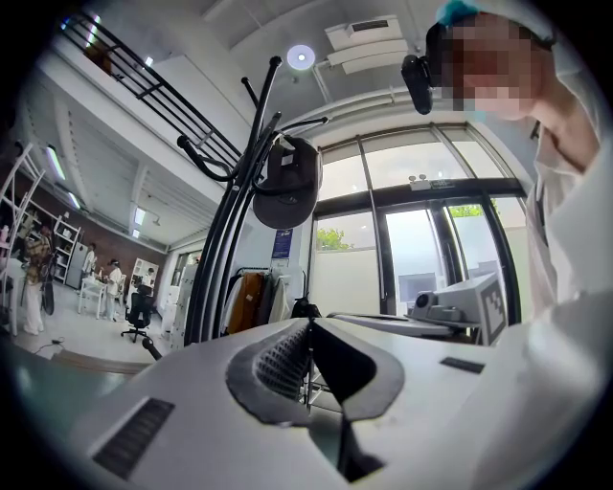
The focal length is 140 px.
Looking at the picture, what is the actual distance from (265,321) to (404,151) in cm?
336.4

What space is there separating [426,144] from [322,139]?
2.115 metres

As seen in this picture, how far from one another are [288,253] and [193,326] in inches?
66.24

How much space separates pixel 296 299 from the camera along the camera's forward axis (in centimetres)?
134.7

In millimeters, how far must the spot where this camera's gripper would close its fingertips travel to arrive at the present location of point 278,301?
1261

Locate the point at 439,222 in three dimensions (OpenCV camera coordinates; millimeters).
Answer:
(1585, -285, 1403)

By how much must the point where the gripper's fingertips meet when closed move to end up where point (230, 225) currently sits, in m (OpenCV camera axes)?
(-0.129, -0.085, 0.096)

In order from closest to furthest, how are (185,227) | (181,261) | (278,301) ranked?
(278,301) < (185,227) < (181,261)

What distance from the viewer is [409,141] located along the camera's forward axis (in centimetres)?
211.4

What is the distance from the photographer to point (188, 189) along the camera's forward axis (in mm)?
1505

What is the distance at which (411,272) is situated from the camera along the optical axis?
1400 mm

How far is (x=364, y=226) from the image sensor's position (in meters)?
1.894

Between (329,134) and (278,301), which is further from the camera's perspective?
(329,134)

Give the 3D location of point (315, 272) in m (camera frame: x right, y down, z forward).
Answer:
(0.090, 0.359, 1.933)

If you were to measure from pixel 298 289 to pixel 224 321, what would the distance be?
800 mm

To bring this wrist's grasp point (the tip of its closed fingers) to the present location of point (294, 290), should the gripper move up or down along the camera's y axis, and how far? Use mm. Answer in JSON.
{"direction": "down", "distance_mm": 386}

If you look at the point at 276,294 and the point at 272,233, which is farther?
the point at 272,233

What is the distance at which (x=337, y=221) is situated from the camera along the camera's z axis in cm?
210.7

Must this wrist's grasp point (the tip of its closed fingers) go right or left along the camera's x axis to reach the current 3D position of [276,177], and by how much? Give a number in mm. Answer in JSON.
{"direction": "left", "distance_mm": 83}

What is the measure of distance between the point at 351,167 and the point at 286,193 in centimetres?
273.9

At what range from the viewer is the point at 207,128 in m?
1.728

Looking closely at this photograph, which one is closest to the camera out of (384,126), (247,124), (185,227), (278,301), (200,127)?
(278,301)

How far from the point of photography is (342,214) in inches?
83.06

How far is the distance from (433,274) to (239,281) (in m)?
2.086

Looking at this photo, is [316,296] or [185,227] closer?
[316,296]

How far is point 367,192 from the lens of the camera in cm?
195.1

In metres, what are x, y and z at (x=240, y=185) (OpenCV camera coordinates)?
(-0.116, -0.104, 0.224)
